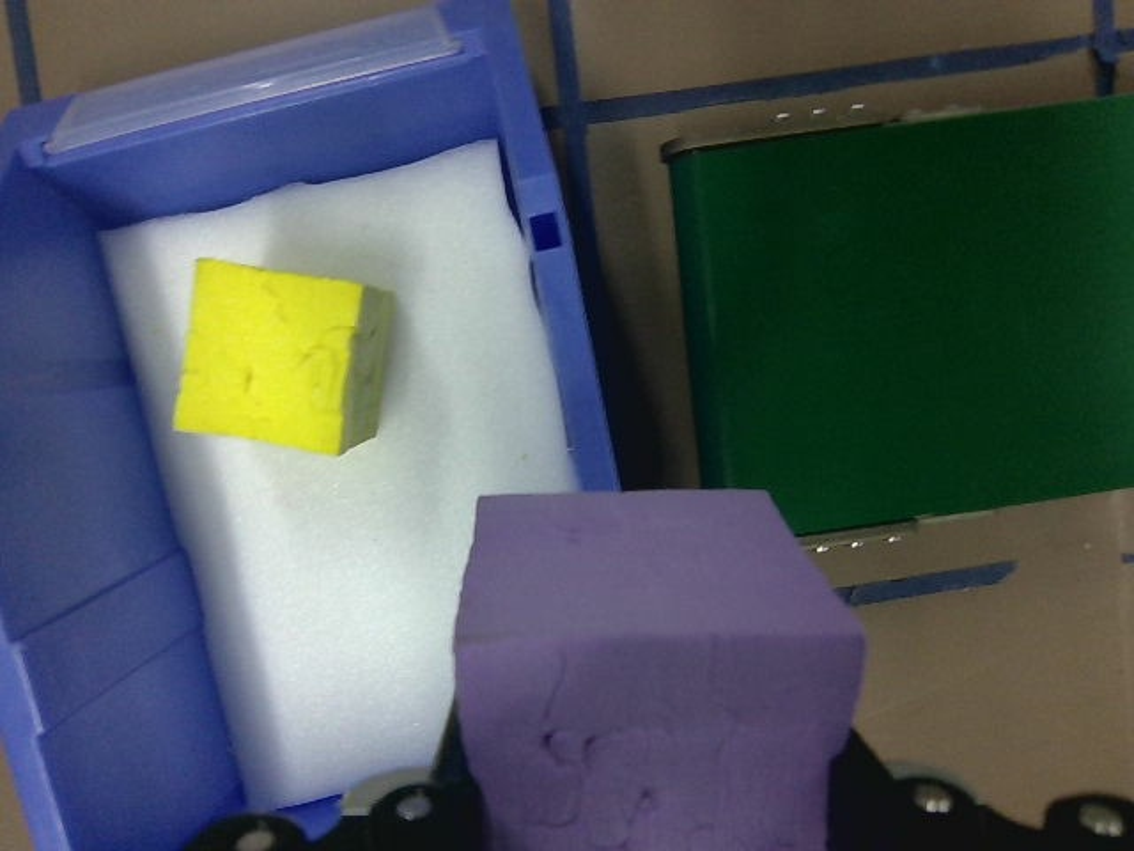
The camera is 38.3cm above the work surface.
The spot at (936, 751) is 0.0cm above the work surface.
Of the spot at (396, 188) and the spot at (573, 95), the spot at (396, 188) is higher.
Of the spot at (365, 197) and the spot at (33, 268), the spot at (365, 197) is lower.
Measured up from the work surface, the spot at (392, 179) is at 2.9cm.
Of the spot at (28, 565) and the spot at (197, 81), the spot at (197, 81) is lower.
